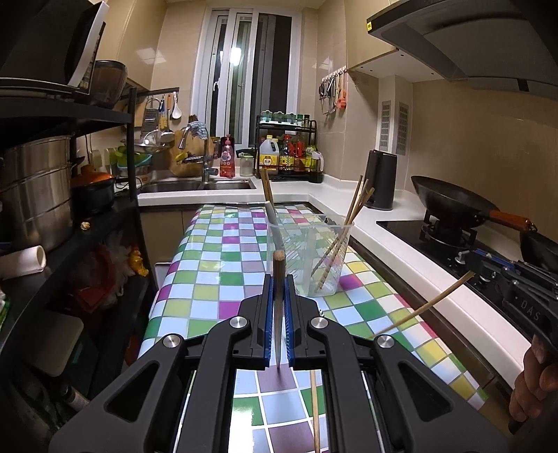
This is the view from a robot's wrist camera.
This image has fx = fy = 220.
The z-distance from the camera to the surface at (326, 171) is 4.3 feet.
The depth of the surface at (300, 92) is 4.5 feet.
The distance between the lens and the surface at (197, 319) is 1.0 feet.
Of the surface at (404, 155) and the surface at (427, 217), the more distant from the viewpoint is the surface at (404, 155).
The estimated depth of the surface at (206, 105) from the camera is 4.4 feet.
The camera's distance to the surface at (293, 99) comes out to 4.6 feet.
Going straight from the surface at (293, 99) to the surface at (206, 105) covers 2.1 feet.
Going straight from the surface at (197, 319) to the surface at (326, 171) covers 3.9 feet.
